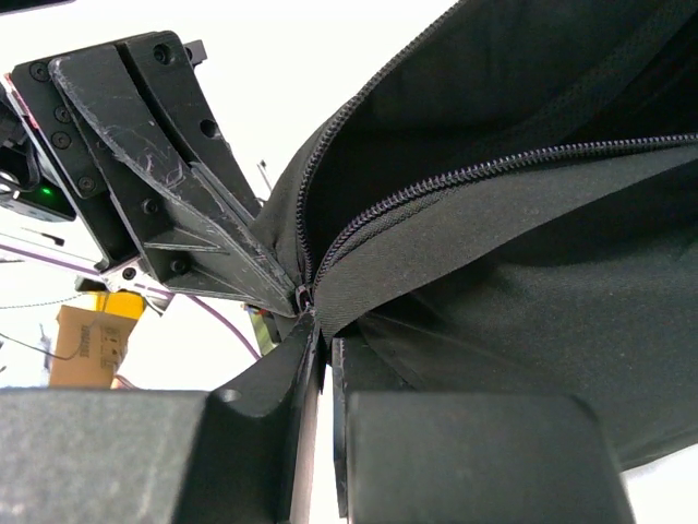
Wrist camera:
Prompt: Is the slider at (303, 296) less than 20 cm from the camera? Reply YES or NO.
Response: YES

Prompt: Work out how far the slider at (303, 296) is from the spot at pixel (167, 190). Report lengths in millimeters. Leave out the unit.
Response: 66

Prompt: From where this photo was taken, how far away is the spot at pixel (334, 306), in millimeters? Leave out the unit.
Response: 113

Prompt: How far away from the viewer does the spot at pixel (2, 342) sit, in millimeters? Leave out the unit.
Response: 1202

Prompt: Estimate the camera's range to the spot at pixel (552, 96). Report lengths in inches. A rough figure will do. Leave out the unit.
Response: 6

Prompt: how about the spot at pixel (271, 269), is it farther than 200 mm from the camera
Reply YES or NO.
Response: NO

